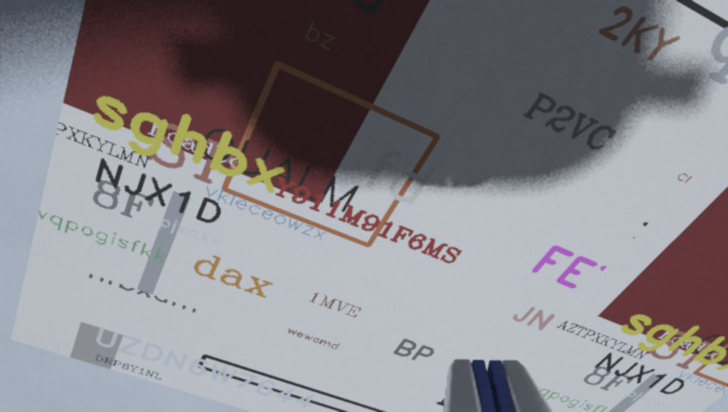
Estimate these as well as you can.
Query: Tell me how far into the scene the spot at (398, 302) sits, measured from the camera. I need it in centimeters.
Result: Depth: 17.4 cm.
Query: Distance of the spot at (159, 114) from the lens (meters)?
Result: Its depth is about 0.140 m.
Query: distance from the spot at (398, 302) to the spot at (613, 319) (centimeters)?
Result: It comes to 6.3 cm.
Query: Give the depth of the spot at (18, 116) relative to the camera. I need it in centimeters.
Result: Looks like 14.1 cm.
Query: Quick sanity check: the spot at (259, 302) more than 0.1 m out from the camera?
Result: Yes
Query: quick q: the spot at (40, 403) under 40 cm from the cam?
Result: Yes
